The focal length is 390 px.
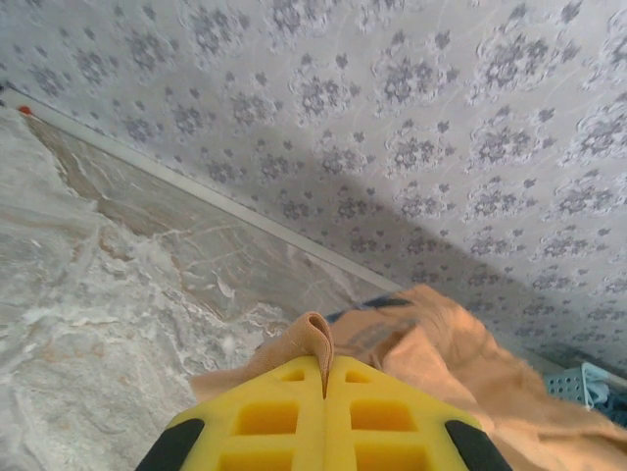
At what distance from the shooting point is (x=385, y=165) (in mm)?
434

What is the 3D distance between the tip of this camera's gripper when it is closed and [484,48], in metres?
0.31

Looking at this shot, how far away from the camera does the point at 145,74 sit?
0.41m

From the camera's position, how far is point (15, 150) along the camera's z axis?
17.73 inches

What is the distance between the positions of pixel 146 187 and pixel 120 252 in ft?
0.31

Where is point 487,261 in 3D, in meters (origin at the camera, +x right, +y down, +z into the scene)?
(0.235, 0.035, 0.531)

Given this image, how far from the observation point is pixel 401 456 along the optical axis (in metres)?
0.06

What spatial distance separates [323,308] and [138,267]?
0.819 ft

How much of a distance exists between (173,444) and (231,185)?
50.6 centimetres

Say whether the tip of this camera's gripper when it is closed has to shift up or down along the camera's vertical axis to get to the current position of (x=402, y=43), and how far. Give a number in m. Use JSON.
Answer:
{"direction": "up", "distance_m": 0.194}

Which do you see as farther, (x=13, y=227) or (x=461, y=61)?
(x=13, y=227)

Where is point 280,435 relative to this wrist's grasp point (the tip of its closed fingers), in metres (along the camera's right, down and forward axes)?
(-0.007, -0.004, -0.034)

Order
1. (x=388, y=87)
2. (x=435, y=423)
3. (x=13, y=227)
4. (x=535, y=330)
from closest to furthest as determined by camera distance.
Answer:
1. (x=435, y=423)
2. (x=388, y=87)
3. (x=13, y=227)
4. (x=535, y=330)

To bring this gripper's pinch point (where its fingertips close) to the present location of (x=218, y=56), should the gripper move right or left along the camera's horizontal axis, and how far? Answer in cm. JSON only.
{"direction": "left", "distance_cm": 9.8}

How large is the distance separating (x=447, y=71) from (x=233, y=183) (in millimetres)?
318

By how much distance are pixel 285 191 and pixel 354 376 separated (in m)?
0.45

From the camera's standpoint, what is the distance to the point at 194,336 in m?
0.46

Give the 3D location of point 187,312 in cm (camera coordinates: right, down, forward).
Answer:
(-15.8, 9.3, 46.5)

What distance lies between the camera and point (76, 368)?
39.5cm

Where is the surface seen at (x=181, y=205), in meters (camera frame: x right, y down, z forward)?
(-0.183, -0.041, 0.515)

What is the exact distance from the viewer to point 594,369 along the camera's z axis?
62.7 cm

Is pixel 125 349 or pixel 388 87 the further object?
pixel 125 349

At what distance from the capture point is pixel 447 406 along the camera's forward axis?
0.07 m

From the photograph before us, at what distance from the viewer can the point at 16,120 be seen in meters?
0.46

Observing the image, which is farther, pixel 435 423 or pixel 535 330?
pixel 535 330

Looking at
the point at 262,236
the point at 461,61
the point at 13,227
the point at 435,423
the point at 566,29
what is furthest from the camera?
the point at 262,236

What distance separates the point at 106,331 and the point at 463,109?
43.4cm
